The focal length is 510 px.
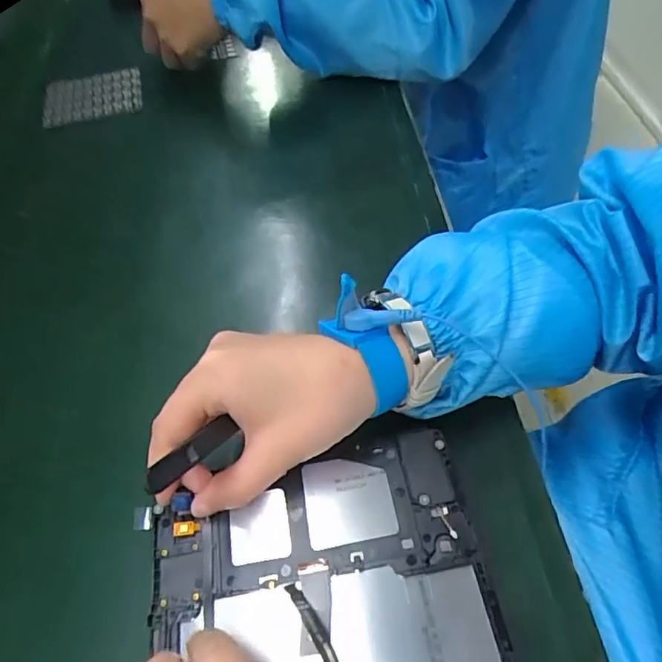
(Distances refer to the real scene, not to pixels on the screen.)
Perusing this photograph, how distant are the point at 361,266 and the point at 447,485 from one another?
218 mm

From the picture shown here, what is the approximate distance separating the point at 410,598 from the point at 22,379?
0.515 metres

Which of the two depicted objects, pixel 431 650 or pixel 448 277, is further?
pixel 448 277

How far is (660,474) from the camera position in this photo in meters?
0.347

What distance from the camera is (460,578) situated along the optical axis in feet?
0.750

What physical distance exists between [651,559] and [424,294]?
0.768ft

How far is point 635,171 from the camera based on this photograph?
0.874 ft

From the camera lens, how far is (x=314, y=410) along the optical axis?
244 millimetres

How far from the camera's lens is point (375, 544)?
240 millimetres

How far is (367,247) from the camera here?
41.5 centimetres

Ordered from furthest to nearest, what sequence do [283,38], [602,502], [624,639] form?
1. [283,38]
2. [602,502]
3. [624,639]

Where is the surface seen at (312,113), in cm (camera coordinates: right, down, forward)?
(-1.9, -21.4, 50.6)

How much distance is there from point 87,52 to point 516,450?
24.93 inches

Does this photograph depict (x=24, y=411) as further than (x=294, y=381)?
Yes

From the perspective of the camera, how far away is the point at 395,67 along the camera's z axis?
19.00 inches

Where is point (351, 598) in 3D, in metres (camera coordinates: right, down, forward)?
(0.009, 0.119, 0.228)

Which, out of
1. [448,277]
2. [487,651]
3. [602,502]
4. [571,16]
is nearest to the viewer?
[487,651]

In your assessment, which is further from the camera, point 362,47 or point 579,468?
point 362,47

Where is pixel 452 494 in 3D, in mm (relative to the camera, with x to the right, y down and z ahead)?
(59, 80, 249)

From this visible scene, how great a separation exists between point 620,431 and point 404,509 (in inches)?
9.19

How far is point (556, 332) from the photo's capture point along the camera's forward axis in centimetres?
27.0

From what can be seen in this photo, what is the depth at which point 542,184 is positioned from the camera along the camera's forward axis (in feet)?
2.258

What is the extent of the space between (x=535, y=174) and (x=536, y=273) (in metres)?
0.471
